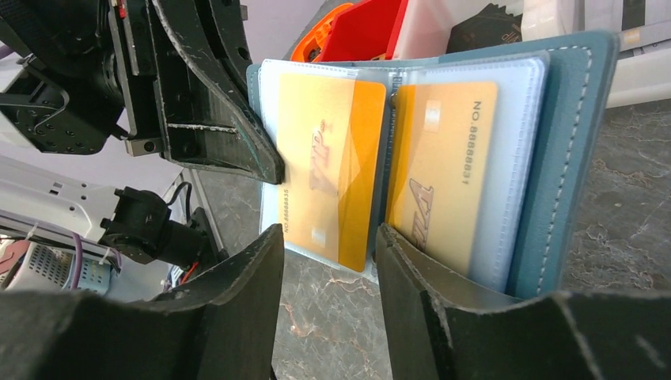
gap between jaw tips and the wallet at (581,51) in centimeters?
10.4 centimeters
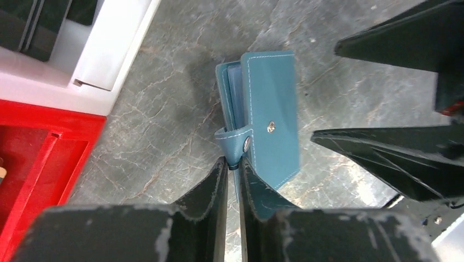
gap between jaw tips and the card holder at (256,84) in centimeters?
5.1 centimeters
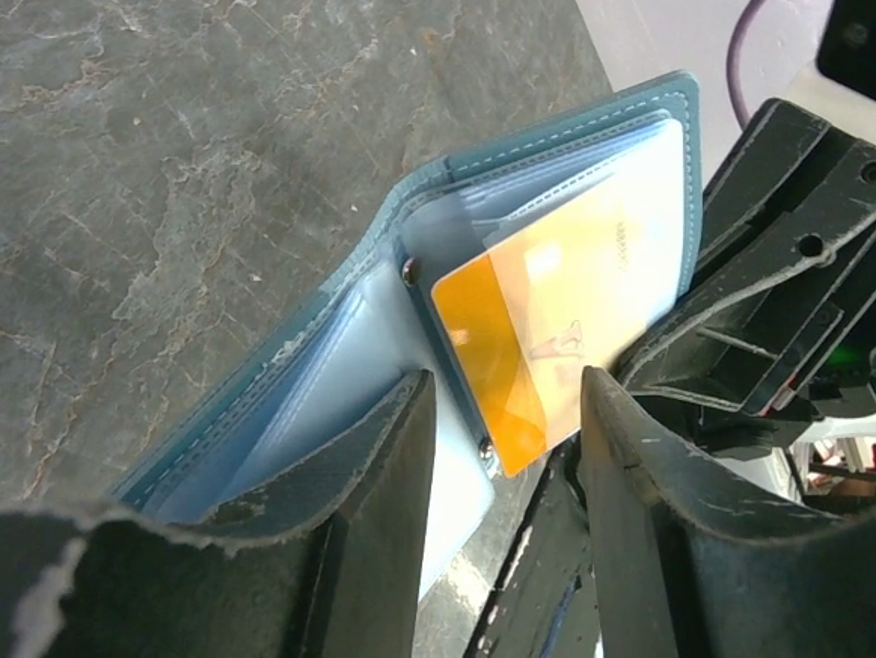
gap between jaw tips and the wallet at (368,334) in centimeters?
3.6 centimeters
